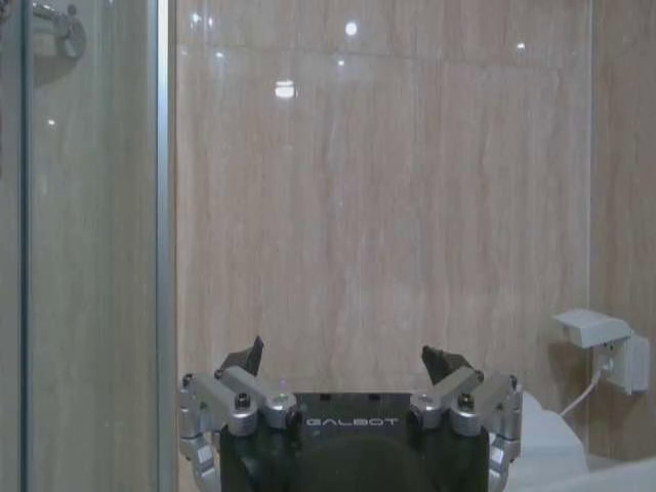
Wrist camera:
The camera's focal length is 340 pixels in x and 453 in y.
- what is distance of the surface at (341, 273) to the camera
- 795 millimeters
- I want to know how far the surface at (531, 255) is from the camera.
- 846 millimeters
- the depth at the surface at (638, 117)?
- 740 millimeters
- Quick one: depth of the surface at (480, 114)?
- 824 millimeters
- What distance is the surface at (502, 130) from the camera at?
- 832 millimeters
- the surface at (239, 101) further than 460 millimeters from cam
Return a boolean.
- true
- Please tell me the depth of the surface at (332, 50) as seen from the camera.
- 783 millimeters
